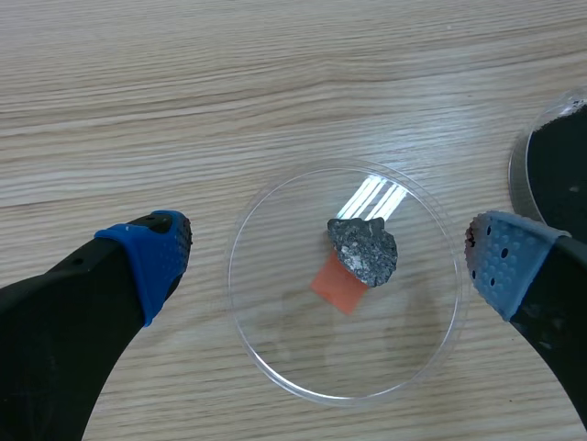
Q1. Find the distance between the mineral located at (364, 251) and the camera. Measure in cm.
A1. Depth: 13.9 cm.

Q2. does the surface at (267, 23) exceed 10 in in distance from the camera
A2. No.

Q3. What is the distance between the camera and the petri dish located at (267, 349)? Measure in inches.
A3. Estimated at 5.4 in.

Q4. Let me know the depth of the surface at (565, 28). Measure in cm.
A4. Its depth is about 17.4 cm.

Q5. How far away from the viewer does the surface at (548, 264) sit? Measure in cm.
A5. 8.2 cm, roughly.

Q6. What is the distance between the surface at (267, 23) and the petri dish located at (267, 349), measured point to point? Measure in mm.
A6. Around 151 mm.

